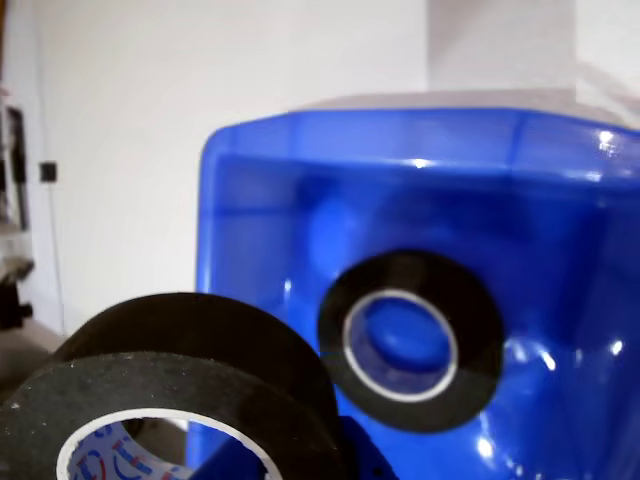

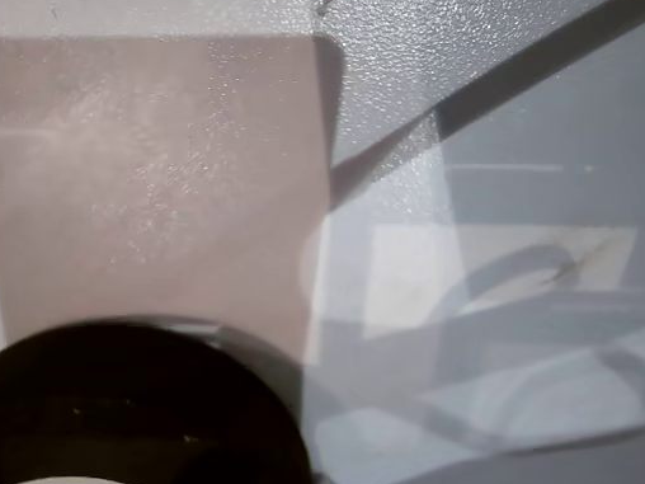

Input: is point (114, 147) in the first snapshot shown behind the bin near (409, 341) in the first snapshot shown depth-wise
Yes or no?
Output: Yes
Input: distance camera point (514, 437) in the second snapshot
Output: 9.0cm or so.
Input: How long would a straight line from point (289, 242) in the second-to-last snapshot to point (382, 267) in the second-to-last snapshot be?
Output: Estimated: 4.4cm.
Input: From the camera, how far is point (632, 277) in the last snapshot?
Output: Roughly 7.8cm from the viewpoint.
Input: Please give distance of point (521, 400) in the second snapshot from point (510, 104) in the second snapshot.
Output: I get 5.5cm.
